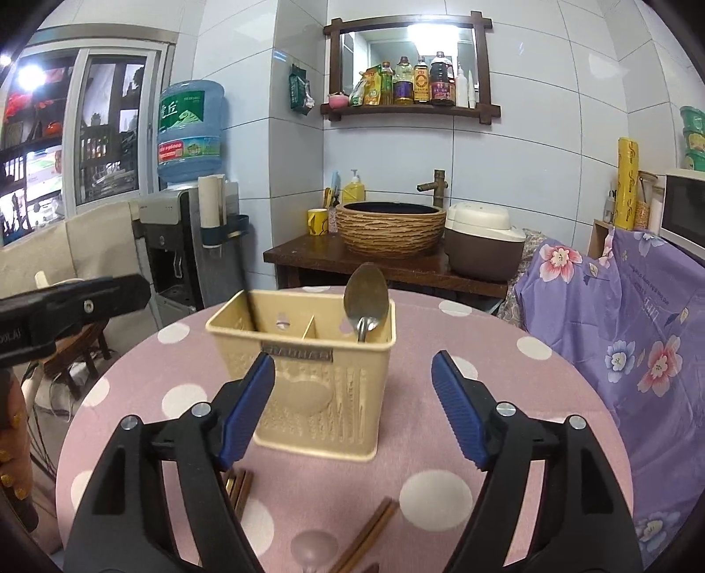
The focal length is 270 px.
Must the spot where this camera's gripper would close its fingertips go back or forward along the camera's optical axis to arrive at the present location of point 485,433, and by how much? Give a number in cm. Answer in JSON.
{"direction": "back", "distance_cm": 6.6}

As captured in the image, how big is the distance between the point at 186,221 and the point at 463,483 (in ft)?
3.04

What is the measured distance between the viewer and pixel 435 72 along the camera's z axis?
764 mm

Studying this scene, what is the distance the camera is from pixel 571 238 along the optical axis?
881 mm

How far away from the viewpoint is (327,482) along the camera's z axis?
0.21 m

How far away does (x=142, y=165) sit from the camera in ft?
2.56

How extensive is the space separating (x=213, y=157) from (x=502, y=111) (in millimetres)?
1134

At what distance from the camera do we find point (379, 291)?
217 millimetres

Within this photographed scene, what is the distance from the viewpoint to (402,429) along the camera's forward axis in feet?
0.88

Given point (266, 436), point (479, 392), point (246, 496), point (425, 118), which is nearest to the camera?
point (479, 392)

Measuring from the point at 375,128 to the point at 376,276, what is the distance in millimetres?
1065

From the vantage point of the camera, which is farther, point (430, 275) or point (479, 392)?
point (430, 275)

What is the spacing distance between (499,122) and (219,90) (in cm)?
108.9

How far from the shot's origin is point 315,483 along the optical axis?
0.21 m

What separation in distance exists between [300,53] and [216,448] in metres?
1.26

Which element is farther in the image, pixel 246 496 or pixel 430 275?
pixel 430 275

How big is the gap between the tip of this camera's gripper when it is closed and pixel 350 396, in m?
0.08

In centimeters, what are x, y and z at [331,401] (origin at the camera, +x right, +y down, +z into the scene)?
(-1.7, 9.0, 19.5)

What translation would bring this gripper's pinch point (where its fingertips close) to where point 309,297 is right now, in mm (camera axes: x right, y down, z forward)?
(-39, -25, 106)

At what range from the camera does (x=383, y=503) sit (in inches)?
7.15

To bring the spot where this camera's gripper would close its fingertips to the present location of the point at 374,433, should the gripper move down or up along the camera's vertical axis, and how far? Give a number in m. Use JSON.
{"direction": "down", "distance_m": 0.098}

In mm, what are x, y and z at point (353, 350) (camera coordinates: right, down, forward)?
(0, 42, 170)

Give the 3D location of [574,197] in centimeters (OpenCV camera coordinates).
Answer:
(93.5, -36.8, 81.4)

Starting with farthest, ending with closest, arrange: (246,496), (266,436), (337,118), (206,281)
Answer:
(337,118) > (206,281) > (266,436) > (246,496)

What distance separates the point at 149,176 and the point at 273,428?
114.7 centimetres

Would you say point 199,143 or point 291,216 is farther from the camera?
point 291,216

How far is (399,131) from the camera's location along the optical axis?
1006mm
